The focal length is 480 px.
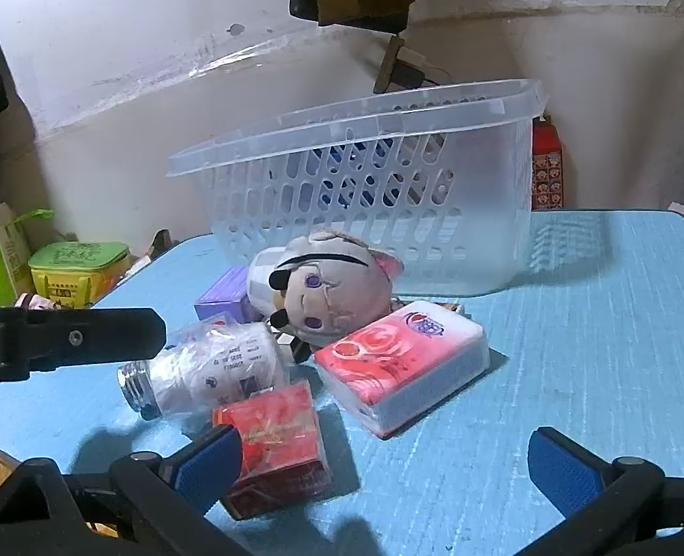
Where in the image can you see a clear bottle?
(210, 370)

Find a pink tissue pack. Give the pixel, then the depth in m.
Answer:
(405,363), 0.223 m

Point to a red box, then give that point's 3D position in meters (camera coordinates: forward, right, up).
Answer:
(275, 448), at (0.192, -0.028, -0.070)

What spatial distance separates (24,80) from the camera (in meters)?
1.052

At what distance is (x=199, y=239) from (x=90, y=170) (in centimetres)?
76.5

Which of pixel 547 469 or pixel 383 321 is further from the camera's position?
pixel 383 321

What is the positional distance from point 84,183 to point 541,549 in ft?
4.472

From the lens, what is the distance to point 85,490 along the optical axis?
0.079 m

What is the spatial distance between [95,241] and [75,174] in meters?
0.198

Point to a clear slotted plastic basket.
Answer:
(379, 187)

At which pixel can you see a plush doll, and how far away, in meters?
(327, 288), 0.259 meters

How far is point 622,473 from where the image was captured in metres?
0.080

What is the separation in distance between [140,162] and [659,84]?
131.0 centimetres

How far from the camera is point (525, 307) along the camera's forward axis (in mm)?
290

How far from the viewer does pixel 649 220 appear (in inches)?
14.49

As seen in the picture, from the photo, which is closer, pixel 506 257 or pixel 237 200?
pixel 506 257

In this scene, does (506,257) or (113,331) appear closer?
(113,331)

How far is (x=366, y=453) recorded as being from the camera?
0.685 feet

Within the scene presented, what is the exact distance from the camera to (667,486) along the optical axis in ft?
0.237

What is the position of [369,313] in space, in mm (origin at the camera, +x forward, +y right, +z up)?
(262, 15, -19)

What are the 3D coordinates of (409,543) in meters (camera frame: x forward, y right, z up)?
(0.159, 0.023, -0.097)

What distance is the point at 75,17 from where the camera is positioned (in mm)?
982
